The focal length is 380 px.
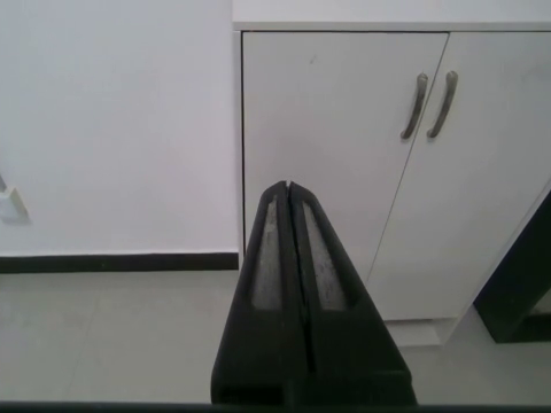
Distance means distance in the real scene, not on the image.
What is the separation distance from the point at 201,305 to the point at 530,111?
2.845 ft

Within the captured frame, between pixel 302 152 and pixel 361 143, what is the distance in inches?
3.37

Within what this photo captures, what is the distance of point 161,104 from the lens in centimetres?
78.4

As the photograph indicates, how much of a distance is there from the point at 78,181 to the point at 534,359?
126.5cm

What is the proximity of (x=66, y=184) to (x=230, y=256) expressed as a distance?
475 millimetres

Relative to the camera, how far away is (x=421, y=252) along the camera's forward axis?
29.29 inches

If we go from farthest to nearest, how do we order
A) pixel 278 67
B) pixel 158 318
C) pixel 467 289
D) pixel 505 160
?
pixel 158 318 > pixel 467 289 > pixel 505 160 > pixel 278 67

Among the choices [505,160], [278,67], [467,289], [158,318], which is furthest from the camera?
[158,318]

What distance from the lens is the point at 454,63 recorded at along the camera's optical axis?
48.8 cm

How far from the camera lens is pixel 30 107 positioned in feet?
2.50

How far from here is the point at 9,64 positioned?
702 mm

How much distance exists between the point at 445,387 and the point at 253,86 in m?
0.89

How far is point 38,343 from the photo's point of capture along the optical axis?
0.94m

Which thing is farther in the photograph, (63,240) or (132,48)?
(63,240)

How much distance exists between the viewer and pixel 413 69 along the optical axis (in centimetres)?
48.4

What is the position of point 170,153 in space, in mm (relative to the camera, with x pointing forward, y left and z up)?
(865, 244, 124)

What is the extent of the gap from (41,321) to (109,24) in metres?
0.79

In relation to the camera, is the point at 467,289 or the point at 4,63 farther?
the point at 467,289

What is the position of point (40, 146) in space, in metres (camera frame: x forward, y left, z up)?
(0.822, 0.530, 0.136)

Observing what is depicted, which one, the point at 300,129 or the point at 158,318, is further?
the point at 158,318

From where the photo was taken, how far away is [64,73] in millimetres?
725

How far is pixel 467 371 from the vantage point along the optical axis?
98.1cm

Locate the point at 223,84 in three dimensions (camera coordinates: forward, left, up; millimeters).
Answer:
(762, 107, 248)
